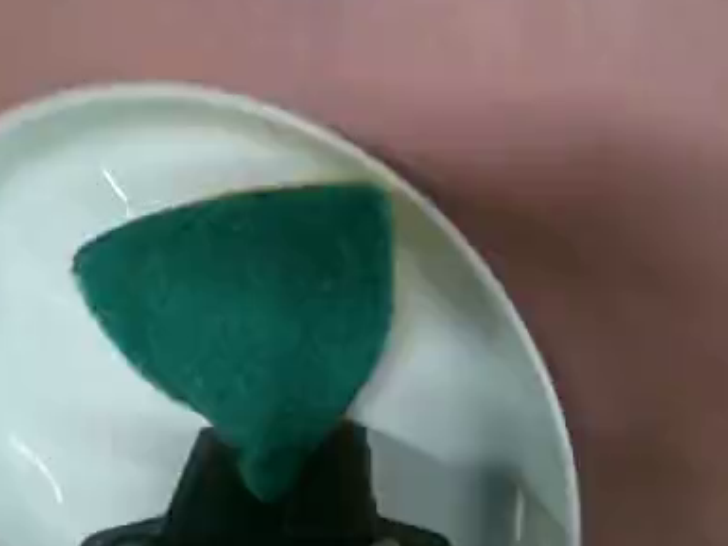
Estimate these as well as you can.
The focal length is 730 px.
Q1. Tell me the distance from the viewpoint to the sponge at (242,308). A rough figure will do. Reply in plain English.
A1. The sponge at (242,308) lies at roughly 13 centimetres from the camera.

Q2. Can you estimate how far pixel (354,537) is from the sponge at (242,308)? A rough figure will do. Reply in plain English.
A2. Pixel (354,537) lies at a distance from the sponge at (242,308) of about 4 centimetres.

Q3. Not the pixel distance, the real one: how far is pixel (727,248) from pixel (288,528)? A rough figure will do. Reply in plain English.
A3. The distance from pixel (727,248) to pixel (288,528) is 10 centimetres.

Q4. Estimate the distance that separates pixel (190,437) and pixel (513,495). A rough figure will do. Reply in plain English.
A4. A string stretched from pixel (190,437) to pixel (513,495) would measure 8 centimetres.

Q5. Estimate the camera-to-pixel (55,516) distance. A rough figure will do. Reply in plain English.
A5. The camera sees pixel (55,516) at a depth of 20 centimetres.

